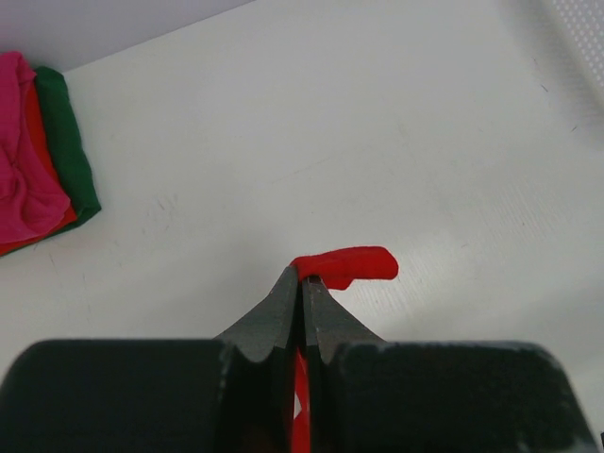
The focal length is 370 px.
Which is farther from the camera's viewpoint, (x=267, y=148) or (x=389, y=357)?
(x=267, y=148)

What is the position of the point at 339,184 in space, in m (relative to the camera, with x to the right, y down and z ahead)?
(0.046, -0.062, 0.477)

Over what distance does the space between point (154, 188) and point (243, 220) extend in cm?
12.1

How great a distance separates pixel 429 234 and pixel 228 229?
0.254 meters

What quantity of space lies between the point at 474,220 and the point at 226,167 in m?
0.327

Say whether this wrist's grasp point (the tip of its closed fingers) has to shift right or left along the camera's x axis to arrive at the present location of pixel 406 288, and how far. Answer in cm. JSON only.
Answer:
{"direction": "right", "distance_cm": 12.8}

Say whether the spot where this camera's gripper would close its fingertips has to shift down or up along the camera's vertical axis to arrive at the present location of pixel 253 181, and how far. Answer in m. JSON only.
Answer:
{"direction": "up", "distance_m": 0.082}

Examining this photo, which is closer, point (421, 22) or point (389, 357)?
point (389, 357)

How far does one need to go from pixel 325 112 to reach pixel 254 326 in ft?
1.467

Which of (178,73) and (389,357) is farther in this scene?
(178,73)

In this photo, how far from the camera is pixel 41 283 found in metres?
0.443

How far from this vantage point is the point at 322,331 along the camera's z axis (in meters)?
0.083

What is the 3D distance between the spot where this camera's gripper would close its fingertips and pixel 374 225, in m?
0.334

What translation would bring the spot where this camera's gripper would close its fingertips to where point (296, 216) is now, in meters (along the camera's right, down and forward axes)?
(-0.007, -0.037, 0.318)

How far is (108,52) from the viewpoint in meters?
0.486

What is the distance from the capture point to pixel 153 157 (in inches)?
18.65

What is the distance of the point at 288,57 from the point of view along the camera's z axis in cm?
50.5

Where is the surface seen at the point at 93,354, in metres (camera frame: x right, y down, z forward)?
(-0.019, 0.011, 0.033)

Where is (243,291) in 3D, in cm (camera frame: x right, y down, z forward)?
(-7.3, 7.1, 45.0)

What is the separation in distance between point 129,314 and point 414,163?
404 millimetres

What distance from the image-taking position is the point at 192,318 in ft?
1.453

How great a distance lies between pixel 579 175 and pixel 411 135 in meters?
0.234

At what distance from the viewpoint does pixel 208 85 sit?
1.617ft

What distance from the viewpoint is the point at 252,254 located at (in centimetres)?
45.8

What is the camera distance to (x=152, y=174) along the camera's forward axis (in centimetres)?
47.0
